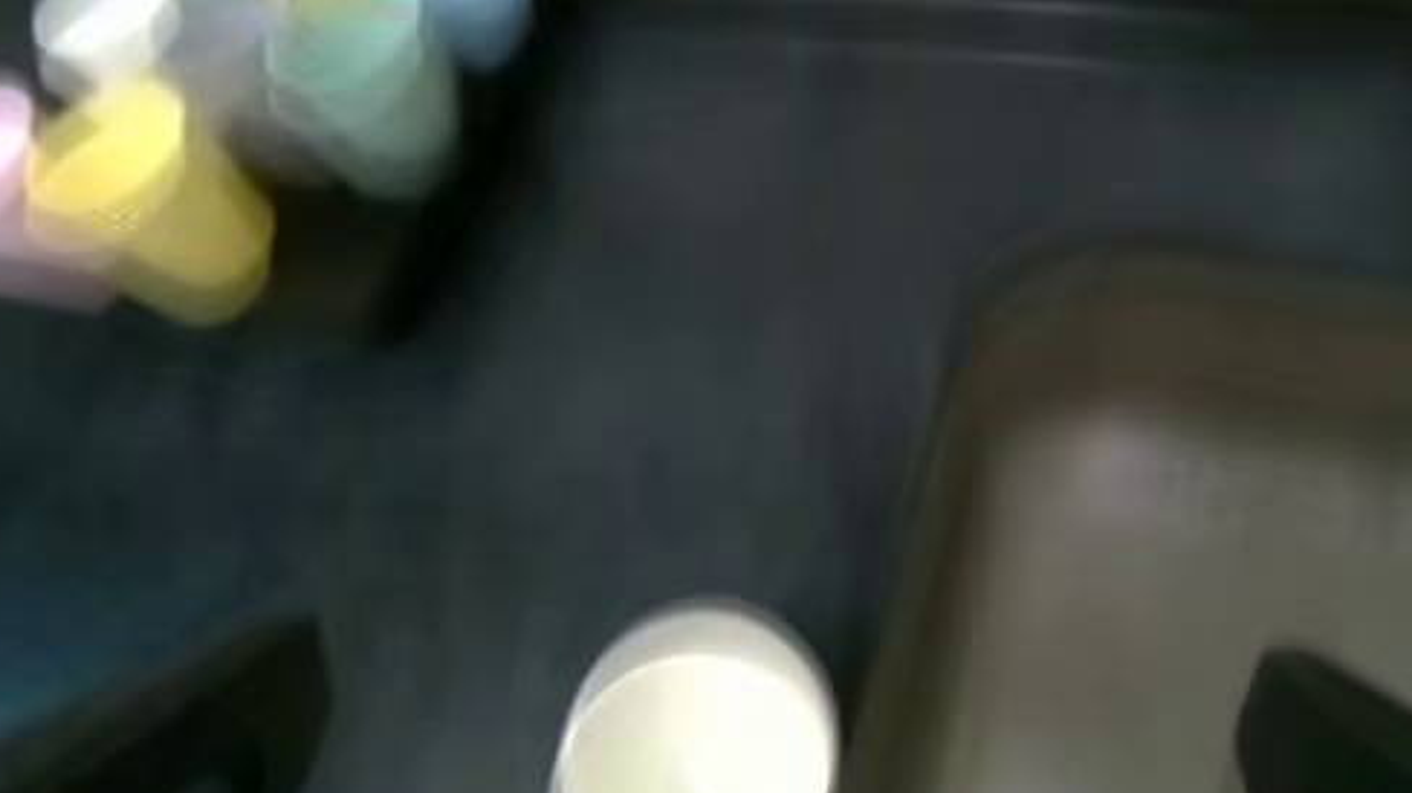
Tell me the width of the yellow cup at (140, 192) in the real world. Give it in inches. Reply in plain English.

About 3.2 in, judging by the image.

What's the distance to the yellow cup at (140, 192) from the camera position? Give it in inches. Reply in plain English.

Close to 17.1 in.

